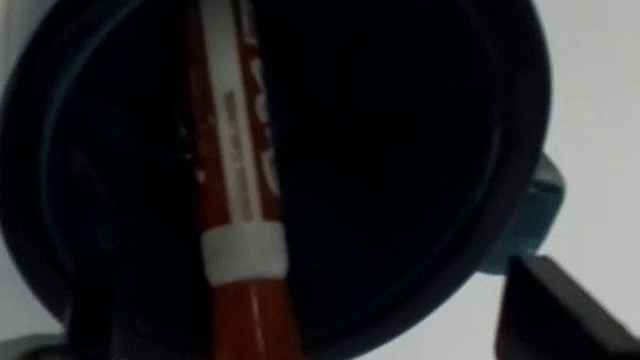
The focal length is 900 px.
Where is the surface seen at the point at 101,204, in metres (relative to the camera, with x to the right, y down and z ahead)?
(-0.045, 0.005, 0.182)

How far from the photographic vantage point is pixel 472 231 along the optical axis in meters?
0.189

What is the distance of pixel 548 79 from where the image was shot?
17.6cm

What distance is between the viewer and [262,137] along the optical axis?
0.185 m

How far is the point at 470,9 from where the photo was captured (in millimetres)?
162

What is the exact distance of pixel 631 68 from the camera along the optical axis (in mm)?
290

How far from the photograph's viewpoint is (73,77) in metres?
0.150

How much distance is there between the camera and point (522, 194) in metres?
0.187

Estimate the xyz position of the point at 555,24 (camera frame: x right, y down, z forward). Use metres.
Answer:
(0.064, -0.044, 0.274)

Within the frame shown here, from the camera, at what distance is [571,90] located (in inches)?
11.33

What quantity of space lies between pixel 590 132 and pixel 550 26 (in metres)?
0.041

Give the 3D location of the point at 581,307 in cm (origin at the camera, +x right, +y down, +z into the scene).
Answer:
(3.9, 2.0, 14.8)

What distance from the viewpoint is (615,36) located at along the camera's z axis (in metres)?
0.283
